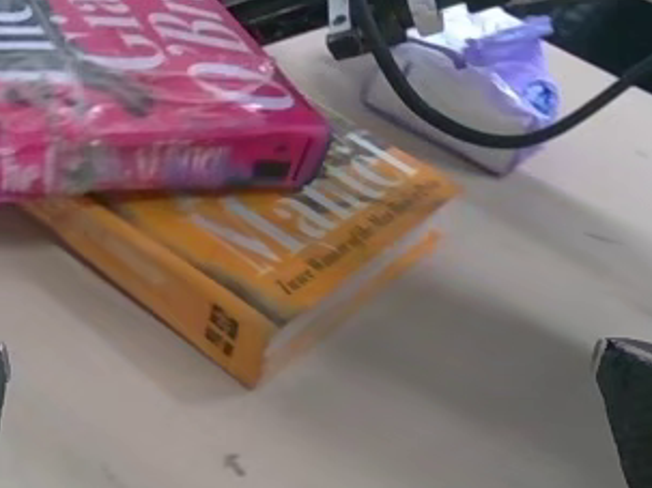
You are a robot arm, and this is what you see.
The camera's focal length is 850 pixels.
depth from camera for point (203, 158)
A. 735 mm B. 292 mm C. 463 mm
B
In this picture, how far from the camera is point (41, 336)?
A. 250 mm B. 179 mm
A
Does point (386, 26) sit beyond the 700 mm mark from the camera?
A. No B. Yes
A
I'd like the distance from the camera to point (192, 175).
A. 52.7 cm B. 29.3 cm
B
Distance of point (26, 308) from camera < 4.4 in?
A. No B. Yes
A
